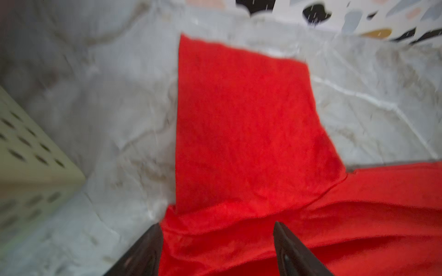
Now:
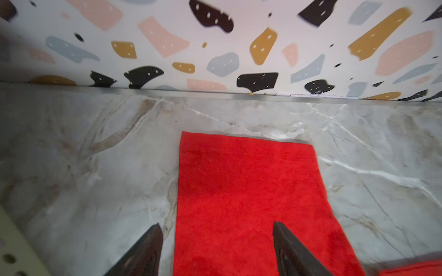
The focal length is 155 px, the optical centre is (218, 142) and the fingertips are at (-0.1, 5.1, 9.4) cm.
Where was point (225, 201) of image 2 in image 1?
[223, 104]
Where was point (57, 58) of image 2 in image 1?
out of view
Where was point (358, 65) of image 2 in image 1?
out of view
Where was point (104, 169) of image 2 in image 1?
[102, 63]
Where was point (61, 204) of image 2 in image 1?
[61, 91]
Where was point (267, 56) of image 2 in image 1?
out of view
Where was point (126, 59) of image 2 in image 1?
out of view
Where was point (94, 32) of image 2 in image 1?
out of view
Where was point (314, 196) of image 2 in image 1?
[304, 107]
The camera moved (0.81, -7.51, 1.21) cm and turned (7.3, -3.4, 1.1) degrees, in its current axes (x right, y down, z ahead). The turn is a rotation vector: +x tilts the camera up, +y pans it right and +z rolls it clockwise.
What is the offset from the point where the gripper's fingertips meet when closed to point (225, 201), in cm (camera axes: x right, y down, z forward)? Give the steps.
Match in image 1: (223, 104)
Lens distortion: small, but non-square pixels can throw off triangulation
Depth ≈ 15.9 cm
Right of the camera ≈ 0.7 cm
Down from the camera ≈ 5.6 cm
Offset = (right, down, depth) − fingertips = (0.7, 5.6, 15.9) − (-0.1, 5.1, 9.4) = (0.8, 0.5, 6.5) cm
Between the fingers? no
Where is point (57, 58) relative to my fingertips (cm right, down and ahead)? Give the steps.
Match in image 1: out of view, so can't triangulate
Depth ≈ 16.0 cm
Right of the camera ≈ -16.6 cm
Down from the camera ≈ -8.2 cm
Offset = (right, down, depth) − fingertips = (-16.6, -8.2, 16.0) − (-0.1, 5.1, 9.4) = (-16.5, -13.3, 6.6) cm
Between the fingers? no
